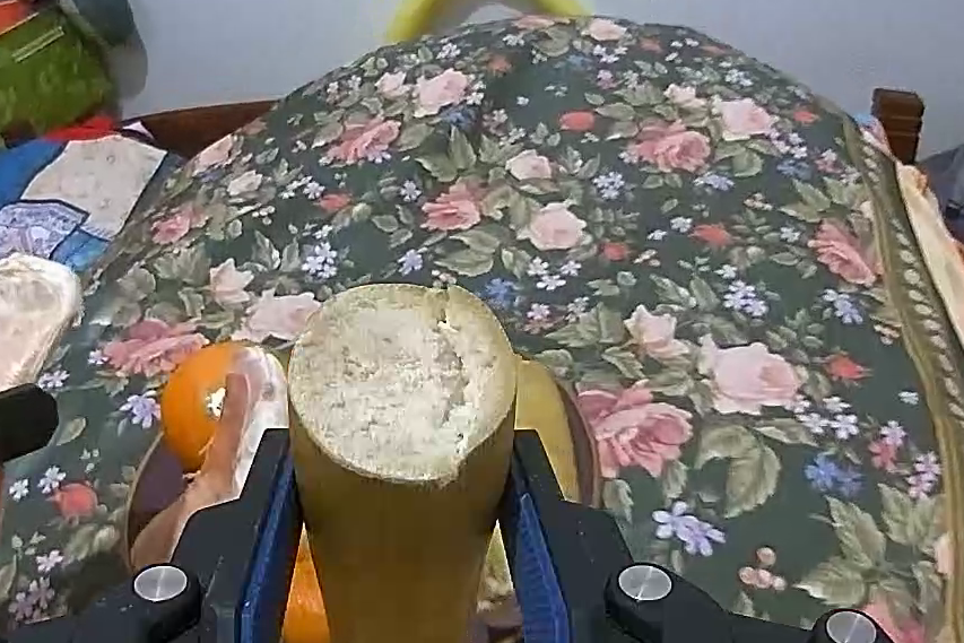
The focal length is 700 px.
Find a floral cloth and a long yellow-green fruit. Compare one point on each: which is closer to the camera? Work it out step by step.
Floral cloth: pixel (686, 234), depth: about 39.5 cm
Long yellow-green fruit: pixel (398, 378), depth: about 10.2 cm
Depths: 10.2 < 39.5
Closer to the camera: long yellow-green fruit
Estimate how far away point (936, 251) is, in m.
0.418
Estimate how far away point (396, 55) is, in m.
0.639
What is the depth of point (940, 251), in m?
0.420
